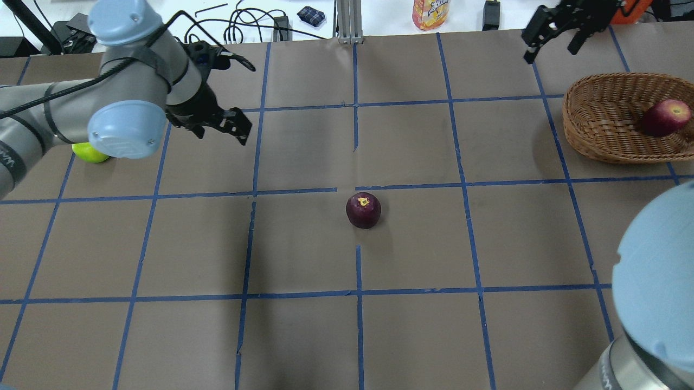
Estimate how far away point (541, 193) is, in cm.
85.7
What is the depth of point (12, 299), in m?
0.824
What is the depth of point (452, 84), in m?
0.993
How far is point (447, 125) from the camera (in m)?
0.943
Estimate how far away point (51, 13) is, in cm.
130.9
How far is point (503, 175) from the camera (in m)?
0.875
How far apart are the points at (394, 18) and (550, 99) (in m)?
0.550
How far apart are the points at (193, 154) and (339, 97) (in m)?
0.396
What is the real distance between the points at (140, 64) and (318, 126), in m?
0.538
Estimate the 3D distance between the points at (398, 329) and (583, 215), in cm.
47.8
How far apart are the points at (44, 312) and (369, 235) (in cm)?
71.1
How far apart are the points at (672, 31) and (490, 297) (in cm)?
91.8
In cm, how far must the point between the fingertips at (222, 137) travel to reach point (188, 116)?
14.4
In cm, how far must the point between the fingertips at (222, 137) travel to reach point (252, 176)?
17.6
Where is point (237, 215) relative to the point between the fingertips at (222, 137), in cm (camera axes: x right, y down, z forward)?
-0.7, 16.1, 12.3
